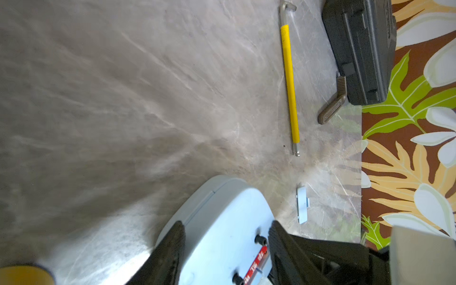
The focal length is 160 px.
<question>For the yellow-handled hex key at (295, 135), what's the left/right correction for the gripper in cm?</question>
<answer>My estimate is 9.6 centimeters right.</answer>
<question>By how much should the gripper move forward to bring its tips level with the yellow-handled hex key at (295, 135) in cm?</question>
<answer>Approximately 14.1 centimeters.</answer>
